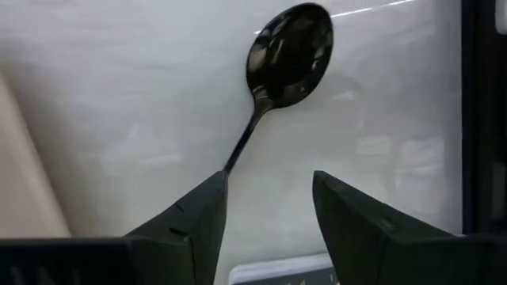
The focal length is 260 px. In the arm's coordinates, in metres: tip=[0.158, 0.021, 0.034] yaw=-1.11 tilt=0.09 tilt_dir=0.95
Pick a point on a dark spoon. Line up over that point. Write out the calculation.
Dark spoon: at (289, 51)
Where the gripper would land: (274, 152)
Error right in the image: about 0.006 m
Error up in the image: about 0.056 m
Image right, in the arm's axes = (cos(yaw), sin(yaw)) = (cos(-1.11), sin(-1.11)) = (0.445, -0.896)
Image up, in the arm's axes = (-sin(yaw), cos(yaw)) = (0.896, 0.445)
Move = error right * image right + error up * image up = 0.006 * (0.445, -0.896) + 0.056 * (0.896, 0.445) = (0.053, 0.020) m
Target = tip + move = (0.158, 0.021) + (0.053, 0.020) = (0.211, 0.041) m
Distance to move = sqrt(0.053^2 + 0.020^2) = 0.057 m
Already lined up (within 0.02 m)? 0.057 >= 0.02, so no
